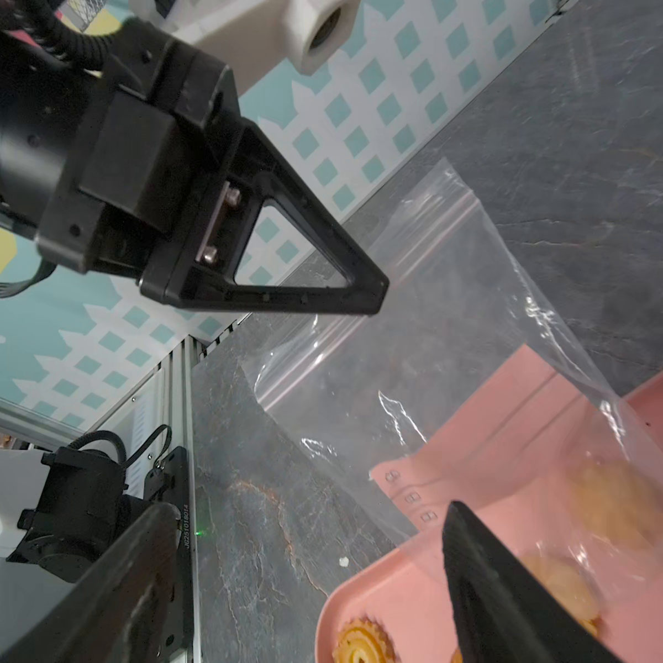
[INFO] Image vertical correction to aim the jaws at the pink tray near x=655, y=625: down
[INFO] the pink tray lateral side relative to the gripper: right
[INFO] the pink tray along-axis offset from the jaw tips: 3.3 centimeters
